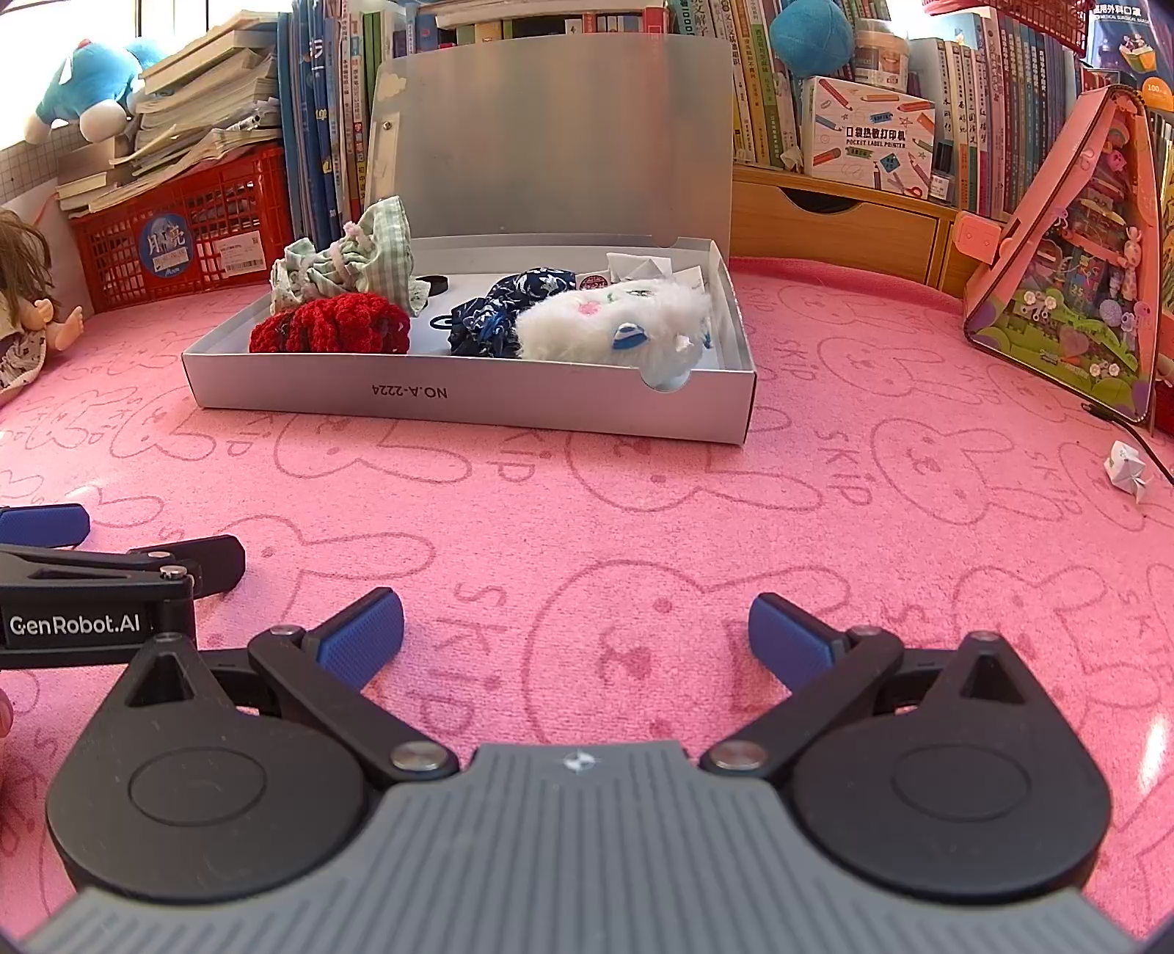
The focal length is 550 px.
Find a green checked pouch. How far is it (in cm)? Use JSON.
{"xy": [351, 256], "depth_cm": 26.3}
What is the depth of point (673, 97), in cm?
36.1
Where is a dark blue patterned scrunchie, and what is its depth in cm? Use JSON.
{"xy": [497, 313], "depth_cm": 26.2}
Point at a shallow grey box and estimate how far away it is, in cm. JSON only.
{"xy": [469, 399], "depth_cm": 23.2}
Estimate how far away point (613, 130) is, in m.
0.38
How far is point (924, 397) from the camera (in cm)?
27.1
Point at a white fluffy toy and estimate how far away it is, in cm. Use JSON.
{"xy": [609, 323], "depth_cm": 21.6}
